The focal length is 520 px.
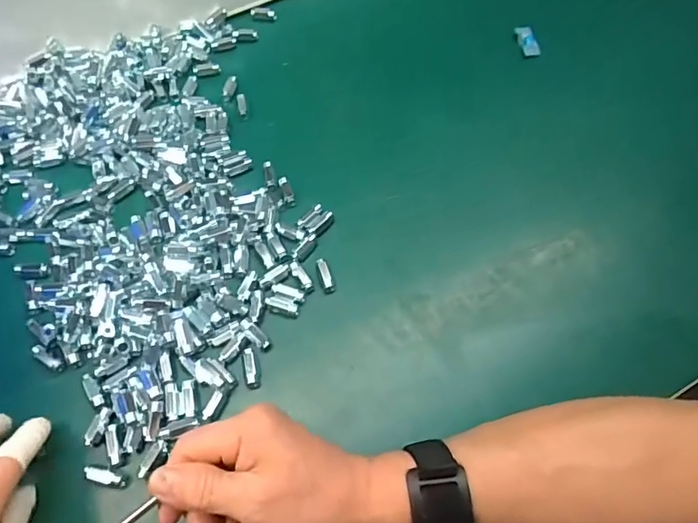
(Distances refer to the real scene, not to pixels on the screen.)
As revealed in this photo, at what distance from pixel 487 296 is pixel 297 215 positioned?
17.6 cm

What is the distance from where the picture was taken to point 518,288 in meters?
0.433

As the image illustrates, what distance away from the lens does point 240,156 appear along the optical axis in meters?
0.490

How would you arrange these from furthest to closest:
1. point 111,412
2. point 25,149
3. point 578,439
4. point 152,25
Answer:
1. point 152,25
2. point 25,149
3. point 111,412
4. point 578,439

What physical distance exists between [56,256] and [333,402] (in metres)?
0.267

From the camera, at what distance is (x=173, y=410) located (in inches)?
14.75

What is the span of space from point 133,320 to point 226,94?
258 mm

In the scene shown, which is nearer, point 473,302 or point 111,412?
point 111,412

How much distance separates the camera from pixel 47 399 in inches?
15.16

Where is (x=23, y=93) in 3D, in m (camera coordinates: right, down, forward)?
(-0.322, -0.166, 0.505)

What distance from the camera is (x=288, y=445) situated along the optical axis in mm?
295

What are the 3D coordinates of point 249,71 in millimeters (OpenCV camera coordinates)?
(-106, -202, 549)

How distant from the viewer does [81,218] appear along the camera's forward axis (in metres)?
0.455

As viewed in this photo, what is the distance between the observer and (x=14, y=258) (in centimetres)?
43.7

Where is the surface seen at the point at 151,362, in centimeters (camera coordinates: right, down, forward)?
(-14.9, 7.7, 38.8)

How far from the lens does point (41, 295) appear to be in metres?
0.407

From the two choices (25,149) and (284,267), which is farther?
(25,149)

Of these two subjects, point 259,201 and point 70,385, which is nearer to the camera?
point 70,385

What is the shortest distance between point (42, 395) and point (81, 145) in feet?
0.776

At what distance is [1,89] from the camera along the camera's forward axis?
0.515 meters

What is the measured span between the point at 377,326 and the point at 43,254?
29.2cm

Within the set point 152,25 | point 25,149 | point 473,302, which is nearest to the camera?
point 473,302

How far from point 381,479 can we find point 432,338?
0.131 m
